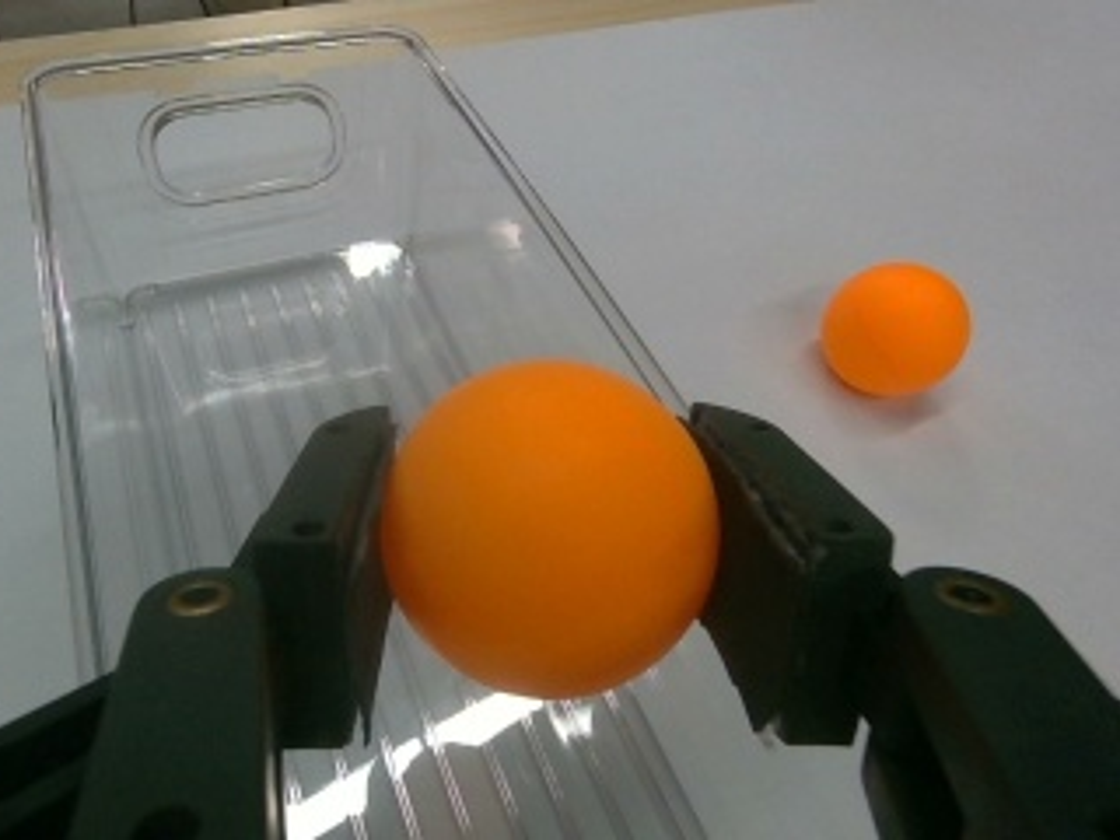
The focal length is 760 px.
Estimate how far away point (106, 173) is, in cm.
20.3
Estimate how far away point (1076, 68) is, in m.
0.382
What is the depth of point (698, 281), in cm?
26.3
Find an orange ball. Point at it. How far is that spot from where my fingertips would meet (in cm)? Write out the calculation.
Where the fingertips would meet: pixel (530, 470), depth ≈ 11.4 cm
Orange ball: pixel (894, 327), depth ≈ 21.4 cm
Forward = object depth - fingertip depth = 21.4 - 11.4 = 10.0 cm
Right of the fingertips ≈ 11.2 cm
Down from the fingertips ≈ -3.4 cm
Straight-line distance = sqrt(forward^2 + right^2 + down^2) = sqrt(10.0^2 + 11.2^2 + (-3.4)^2) = 15.4 cm
